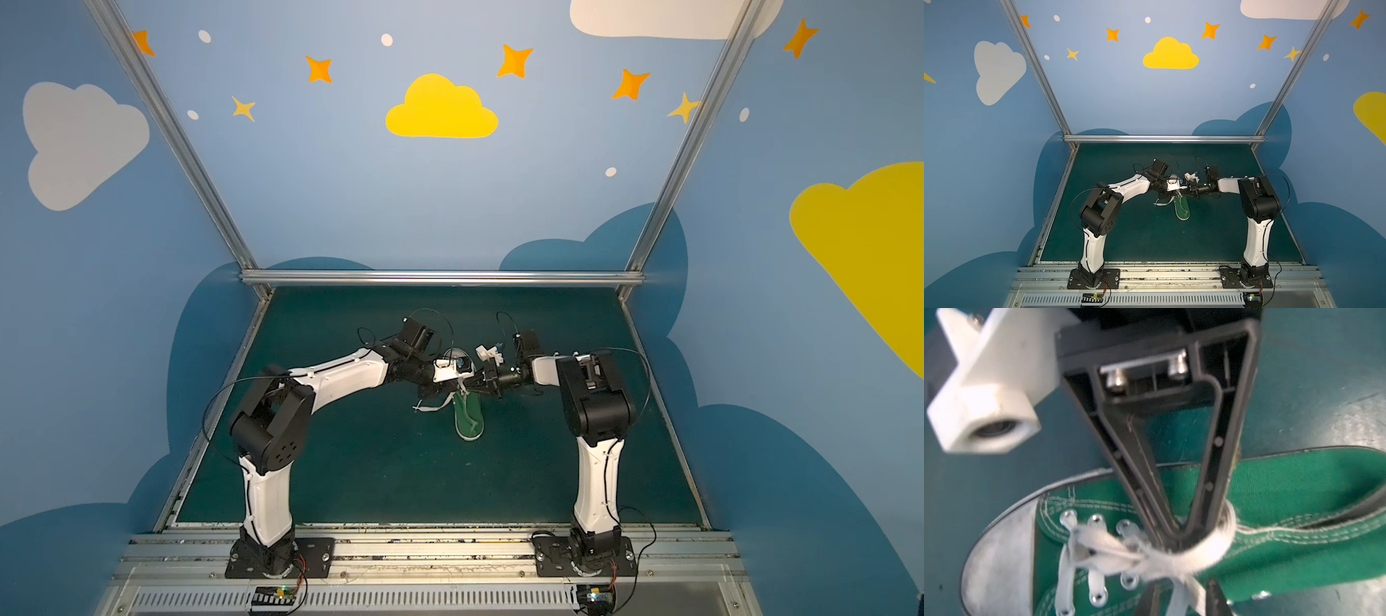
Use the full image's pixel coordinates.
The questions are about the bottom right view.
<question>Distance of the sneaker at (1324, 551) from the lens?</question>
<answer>103 mm.</answer>
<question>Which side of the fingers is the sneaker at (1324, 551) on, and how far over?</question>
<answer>63 mm right.</answer>
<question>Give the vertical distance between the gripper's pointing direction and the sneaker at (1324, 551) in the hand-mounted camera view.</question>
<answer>4 mm up.</answer>
